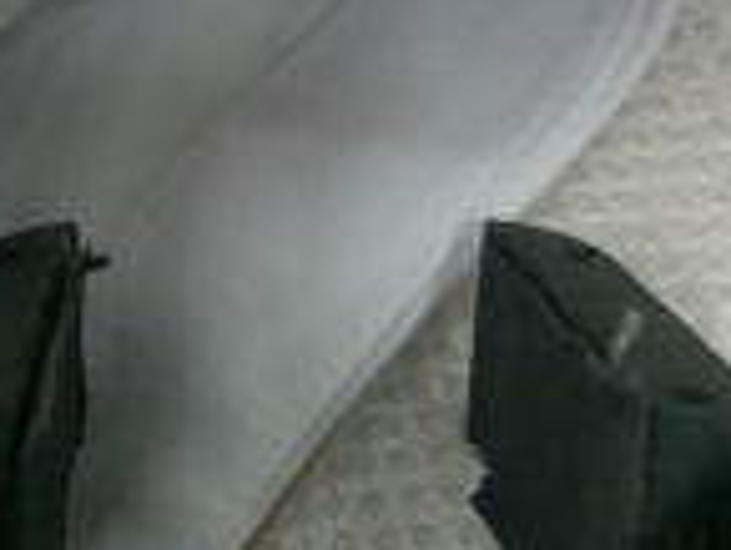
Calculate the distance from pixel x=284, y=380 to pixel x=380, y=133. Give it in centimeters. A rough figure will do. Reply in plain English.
In the real scene, pixel x=284, y=380 and pixel x=380, y=133 are separated by 3 cm, point to point.

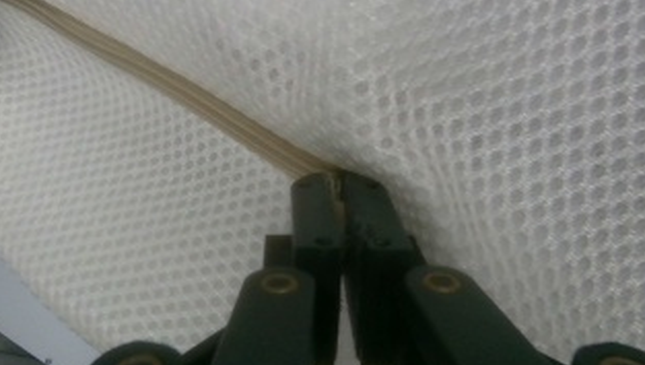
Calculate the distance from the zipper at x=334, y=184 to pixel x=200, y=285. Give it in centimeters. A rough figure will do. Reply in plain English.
In the real scene, the zipper at x=334, y=184 and pixel x=200, y=285 are separated by 4 cm, point to point.

